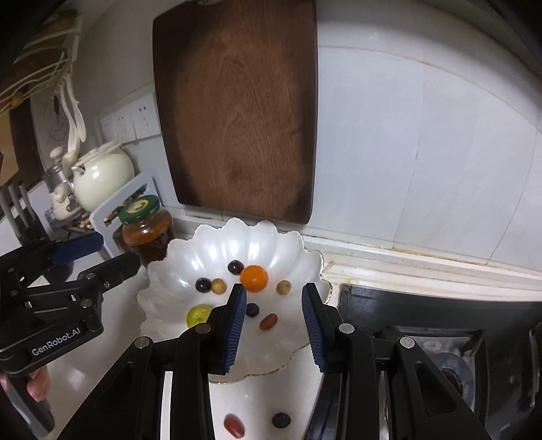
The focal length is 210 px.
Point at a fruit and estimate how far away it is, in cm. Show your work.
Position in the image: (254, 277)
Endpoints: (244, 268), (264, 287)
Size in pixels = sqrt((264 - 244)^2 + (287 - 268)^2) = 28 px
Actual size: about 4.3 cm
Depth = focal length * actual size / size in pixels = 210 * 4.3 / 28 = 32.2 cm
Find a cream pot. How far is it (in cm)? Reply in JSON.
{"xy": [100, 171], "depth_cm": 28.8}
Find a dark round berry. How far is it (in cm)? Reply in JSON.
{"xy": [204, 283], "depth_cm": 32.0}
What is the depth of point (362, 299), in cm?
30.6
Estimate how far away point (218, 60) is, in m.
0.201
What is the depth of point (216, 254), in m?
0.372
